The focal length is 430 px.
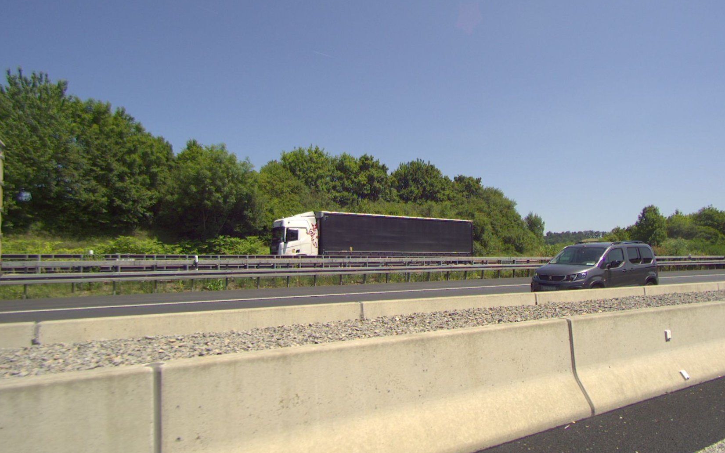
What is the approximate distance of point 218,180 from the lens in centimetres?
3589

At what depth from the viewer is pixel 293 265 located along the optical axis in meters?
19.0

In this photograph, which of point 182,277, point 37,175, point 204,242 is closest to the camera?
point 37,175

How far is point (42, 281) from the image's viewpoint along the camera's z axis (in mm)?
9161

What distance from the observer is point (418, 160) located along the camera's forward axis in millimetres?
59579

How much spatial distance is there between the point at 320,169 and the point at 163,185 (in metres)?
17.8

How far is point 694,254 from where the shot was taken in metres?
39.0

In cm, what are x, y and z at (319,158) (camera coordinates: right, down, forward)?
(-520, -782, 5193)

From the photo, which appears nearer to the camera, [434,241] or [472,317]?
[472,317]

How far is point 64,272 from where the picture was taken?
891cm

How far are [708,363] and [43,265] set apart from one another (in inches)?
441

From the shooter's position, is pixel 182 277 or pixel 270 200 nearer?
pixel 182 277

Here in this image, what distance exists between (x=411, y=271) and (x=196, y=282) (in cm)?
1069

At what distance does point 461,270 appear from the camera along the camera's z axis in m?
24.6

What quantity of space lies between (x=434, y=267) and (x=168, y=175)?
29149 millimetres

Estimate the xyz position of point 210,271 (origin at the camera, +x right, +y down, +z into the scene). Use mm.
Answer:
(-6071, 1707, 17260)

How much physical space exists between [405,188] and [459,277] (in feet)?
114

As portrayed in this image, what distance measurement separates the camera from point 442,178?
60.5m

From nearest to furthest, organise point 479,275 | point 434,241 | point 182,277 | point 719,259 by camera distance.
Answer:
point 182,277, point 479,275, point 434,241, point 719,259

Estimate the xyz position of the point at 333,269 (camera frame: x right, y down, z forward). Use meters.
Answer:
(-1.31, 1.94, 19.95)

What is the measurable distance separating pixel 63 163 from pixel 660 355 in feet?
35.0

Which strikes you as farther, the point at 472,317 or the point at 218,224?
the point at 218,224

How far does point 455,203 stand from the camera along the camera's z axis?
191 feet
